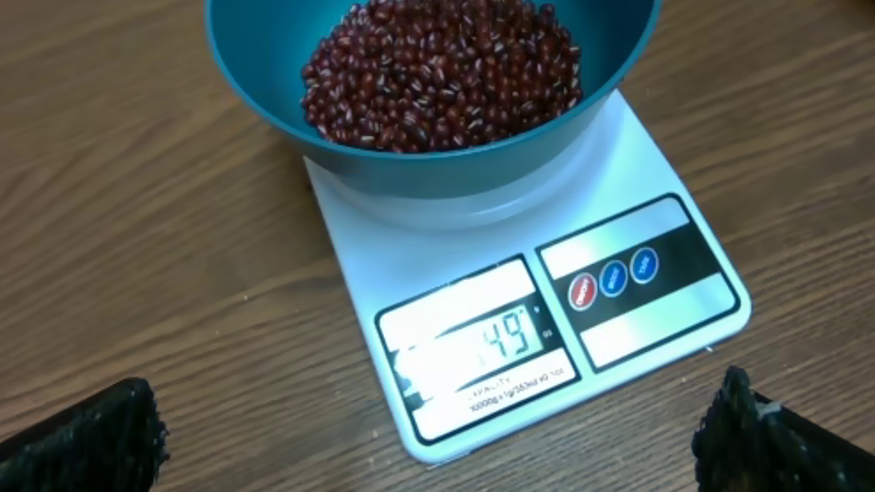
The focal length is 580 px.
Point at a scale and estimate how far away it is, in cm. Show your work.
Position in the image: (654, 181)
Opposite edges: (359, 318), (693, 202)
Size in the image = sqrt((693 - 359)**2 + (318 - 202)**2) = 354 px
Physical size ~ 15.0 cm
Distance = focal length * physical size / size in the image = 580 * 15.0 / 354 = 24.6 cm
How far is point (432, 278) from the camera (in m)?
0.240
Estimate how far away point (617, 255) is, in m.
0.240
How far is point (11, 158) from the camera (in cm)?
31.5
